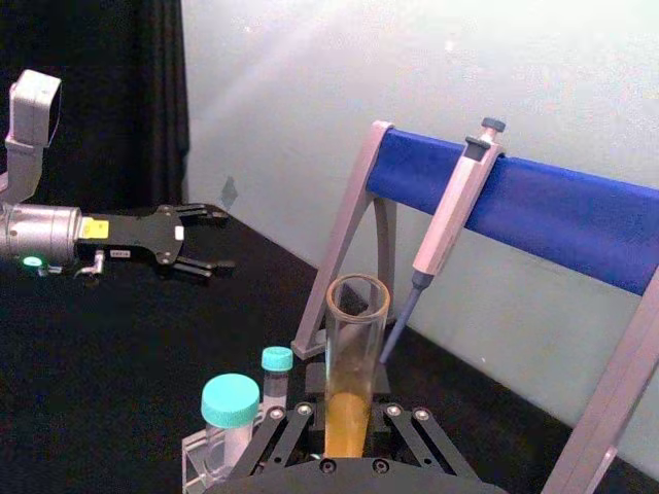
Input: Could you estimate how far the spot at pixel 247,193 is from the camera?
Output: 83.5 cm.
Input: When you look at this picture and think about how far things are from the camera, which would you say is nearer, the spot at pixel 64,330 or the spot at pixel 270,102?
Output: The spot at pixel 64,330.
Input: depth of the spot at pixel 523,449
Output: 38.8 cm.
Input: what depth is the spot at pixel 649,177 at
Output: 34.7 cm.
Input: Need depth of the spot at pixel 373,414 from the camera.
Output: 14.0 cm.
